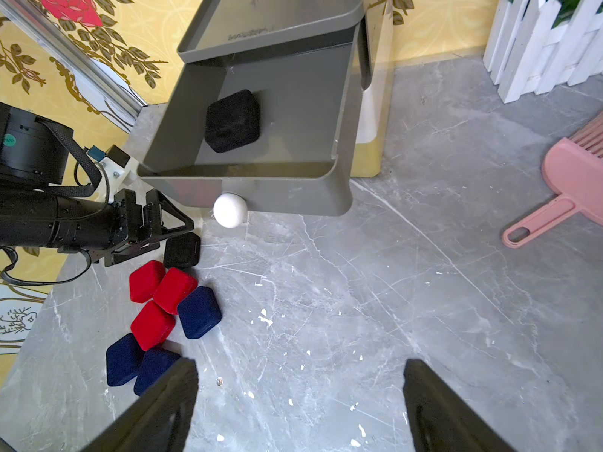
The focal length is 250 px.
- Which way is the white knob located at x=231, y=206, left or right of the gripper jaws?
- Left.
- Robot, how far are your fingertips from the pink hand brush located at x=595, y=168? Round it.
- Approx. 16 inches.
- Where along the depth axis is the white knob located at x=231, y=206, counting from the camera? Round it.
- Approx. 8 inches.
